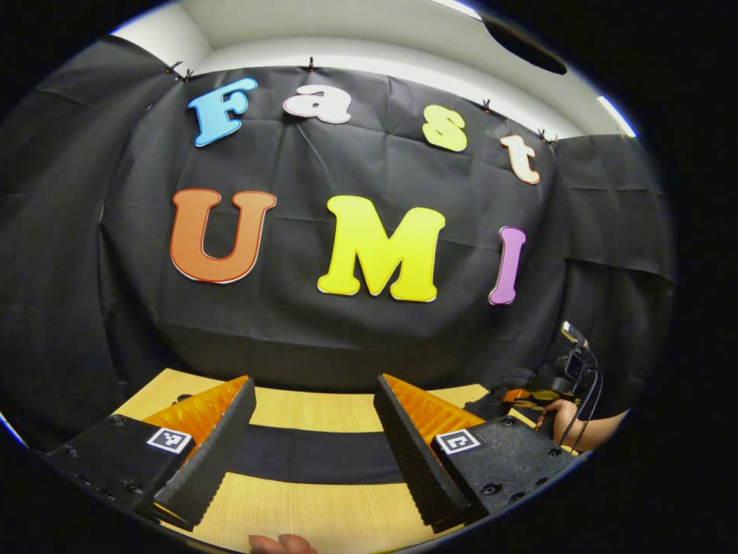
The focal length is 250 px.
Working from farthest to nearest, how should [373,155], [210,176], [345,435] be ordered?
1. [373,155]
2. [210,176]
3. [345,435]

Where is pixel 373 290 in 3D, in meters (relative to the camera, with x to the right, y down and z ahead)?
(0.013, 0.043, 0.693)

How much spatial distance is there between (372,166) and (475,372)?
2.902 feet

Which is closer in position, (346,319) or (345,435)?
(345,435)

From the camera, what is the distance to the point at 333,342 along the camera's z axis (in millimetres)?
663

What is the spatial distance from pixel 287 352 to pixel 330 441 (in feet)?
1.010

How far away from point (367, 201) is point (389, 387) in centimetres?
65.8

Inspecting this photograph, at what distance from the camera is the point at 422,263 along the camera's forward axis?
734 millimetres

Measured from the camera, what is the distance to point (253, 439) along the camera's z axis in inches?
14.47

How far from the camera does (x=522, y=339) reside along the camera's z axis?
2.838 ft

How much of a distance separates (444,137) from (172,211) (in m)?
0.985

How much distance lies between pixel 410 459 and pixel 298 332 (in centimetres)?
61.3

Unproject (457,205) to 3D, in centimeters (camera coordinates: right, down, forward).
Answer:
(31.4, -27.6, 77.8)

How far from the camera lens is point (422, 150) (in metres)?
0.758

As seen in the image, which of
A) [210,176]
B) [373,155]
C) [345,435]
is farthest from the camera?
[373,155]

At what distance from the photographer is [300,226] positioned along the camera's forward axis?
25.60 inches

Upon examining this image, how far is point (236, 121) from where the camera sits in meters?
0.585

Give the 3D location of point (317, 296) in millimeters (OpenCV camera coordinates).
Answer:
(-137, 60, 652)

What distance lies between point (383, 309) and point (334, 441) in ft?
1.382

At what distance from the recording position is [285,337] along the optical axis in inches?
24.70

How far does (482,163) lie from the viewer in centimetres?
80.0

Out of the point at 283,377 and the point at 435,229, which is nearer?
the point at 283,377

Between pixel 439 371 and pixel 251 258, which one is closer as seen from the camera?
pixel 251 258
